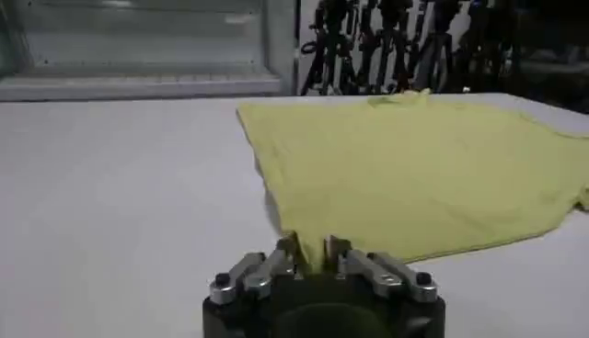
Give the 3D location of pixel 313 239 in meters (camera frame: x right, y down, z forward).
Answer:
(0.013, 0.049, 0.223)

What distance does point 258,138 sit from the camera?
0.421m

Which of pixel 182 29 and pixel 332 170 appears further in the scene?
pixel 182 29

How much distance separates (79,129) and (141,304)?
14.27 inches

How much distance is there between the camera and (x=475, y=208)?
0.285m

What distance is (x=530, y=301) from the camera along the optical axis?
193 mm

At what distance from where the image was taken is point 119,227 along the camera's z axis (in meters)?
0.247

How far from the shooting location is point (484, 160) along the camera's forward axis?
387 mm

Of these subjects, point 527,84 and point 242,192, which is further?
point 527,84

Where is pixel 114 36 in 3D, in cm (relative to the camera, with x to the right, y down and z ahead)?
(-71.5, -54.1, 119.1)

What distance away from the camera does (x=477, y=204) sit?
292 millimetres

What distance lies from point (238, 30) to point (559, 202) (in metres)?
1.298

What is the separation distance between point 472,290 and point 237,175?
23.6cm

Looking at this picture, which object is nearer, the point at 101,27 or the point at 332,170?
the point at 332,170

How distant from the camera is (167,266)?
21.0cm

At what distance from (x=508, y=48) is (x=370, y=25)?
0.626 meters

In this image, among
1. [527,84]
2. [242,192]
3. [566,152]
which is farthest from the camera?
[527,84]

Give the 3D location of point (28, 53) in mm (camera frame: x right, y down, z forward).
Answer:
(-1003, -448, 1134)

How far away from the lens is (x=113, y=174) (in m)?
0.325

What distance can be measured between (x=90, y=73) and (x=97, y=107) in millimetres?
730

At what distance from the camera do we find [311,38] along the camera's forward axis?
4.404 ft

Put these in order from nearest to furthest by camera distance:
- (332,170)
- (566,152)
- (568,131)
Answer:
(332,170) < (566,152) < (568,131)

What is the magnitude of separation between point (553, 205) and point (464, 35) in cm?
123.7
